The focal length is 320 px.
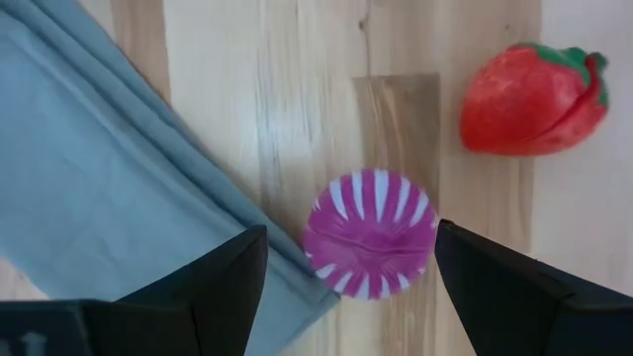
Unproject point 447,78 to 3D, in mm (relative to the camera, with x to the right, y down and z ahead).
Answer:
(59, -48, 147)

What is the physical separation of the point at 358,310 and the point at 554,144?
0.114 metres

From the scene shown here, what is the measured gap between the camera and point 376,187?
0.122 meters

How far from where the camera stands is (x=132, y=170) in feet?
0.482

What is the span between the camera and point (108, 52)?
15.7 cm

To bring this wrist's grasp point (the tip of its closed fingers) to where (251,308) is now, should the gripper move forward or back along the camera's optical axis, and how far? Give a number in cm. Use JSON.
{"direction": "back", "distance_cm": 2.0}

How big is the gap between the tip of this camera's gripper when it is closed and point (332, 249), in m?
0.017

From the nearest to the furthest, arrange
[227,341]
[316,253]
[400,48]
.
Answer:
1. [227,341]
2. [316,253]
3. [400,48]

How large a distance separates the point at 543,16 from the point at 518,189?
0.078 metres

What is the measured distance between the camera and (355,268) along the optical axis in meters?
0.123

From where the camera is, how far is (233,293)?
0.077 meters

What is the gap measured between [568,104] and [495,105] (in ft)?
0.072

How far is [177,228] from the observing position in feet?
0.485

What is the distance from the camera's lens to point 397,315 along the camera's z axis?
0.163m

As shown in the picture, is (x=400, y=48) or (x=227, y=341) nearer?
(x=227, y=341)

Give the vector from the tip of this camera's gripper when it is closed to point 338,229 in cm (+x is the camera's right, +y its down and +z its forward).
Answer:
(-0.3, -0.1, 1.4)

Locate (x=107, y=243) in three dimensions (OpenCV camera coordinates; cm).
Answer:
(-10.4, 3.0, 15.5)

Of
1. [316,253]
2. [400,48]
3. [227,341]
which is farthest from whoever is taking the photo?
[400,48]

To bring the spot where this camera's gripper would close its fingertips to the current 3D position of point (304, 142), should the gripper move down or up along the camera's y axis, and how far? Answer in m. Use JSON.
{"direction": "up", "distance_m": 0.038}

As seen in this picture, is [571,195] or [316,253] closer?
[316,253]

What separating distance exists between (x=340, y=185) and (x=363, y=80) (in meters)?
0.056

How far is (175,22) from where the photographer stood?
15.5cm

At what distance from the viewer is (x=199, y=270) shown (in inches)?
2.82

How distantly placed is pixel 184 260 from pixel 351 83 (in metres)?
0.115

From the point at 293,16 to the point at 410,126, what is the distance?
0.076m

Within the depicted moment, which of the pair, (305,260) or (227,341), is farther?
(305,260)

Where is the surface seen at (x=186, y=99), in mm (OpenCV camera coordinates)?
(-67, -41, 160)
